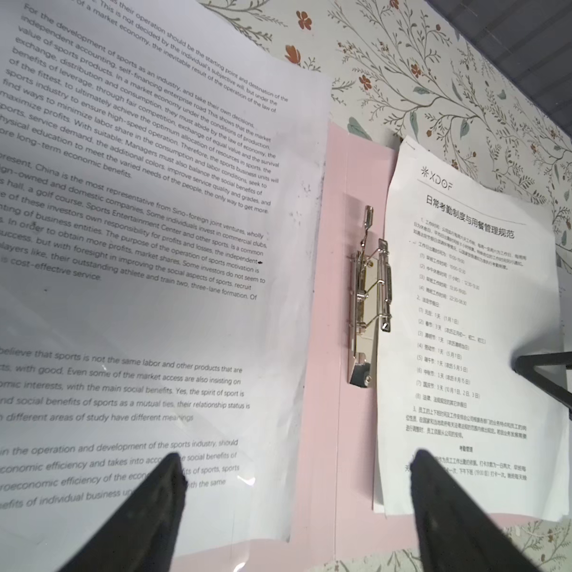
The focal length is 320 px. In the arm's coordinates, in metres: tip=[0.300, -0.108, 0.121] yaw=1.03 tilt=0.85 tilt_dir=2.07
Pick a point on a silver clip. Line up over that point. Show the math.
Silver clip: at (370, 270)
Where the gripper would land: (202, 424)
Offset right in the image: about 0.122 m
Offset up in the image: about 0.096 m
Image right, in the arm's axes = (cos(yaw), sin(yaw)) = (cos(1.03), sin(1.03)) = (0.515, 0.857)
Image up, in the arm's axes = (-sin(yaw), cos(yaw)) = (-0.857, 0.515)
Move = offset right * image right + offset up * image up = 0.122 * (0.515, 0.857) + 0.096 * (-0.857, 0.515) = (-0.019, 0.154) m
Goal = tip + move = (0.300, -0.108) + (-0.019, 0.154) = (0.281, 0.046) m
Length of the move = sqrt((-0.019)^2 + 0.154^2) = 0.155 m
Already lined up (within 0.02 m)? 0.155 >= 0.02, so no
